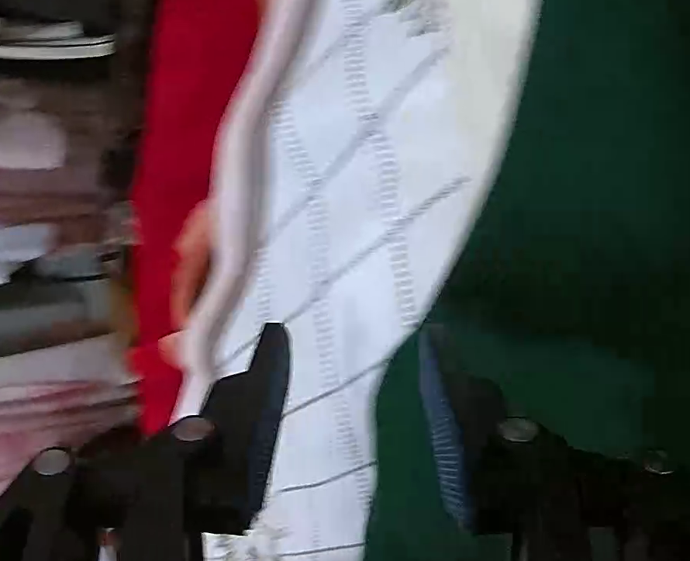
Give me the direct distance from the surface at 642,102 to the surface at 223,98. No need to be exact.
About 30 centimetres apart.

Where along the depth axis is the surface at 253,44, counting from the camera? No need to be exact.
Close to 31 centimetres.

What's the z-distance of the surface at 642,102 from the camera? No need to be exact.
Approximately 10 centimetres.

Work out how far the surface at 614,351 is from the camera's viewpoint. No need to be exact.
12 centimetres from the camera.

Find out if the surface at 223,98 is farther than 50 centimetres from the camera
No

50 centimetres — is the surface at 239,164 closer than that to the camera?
Yes

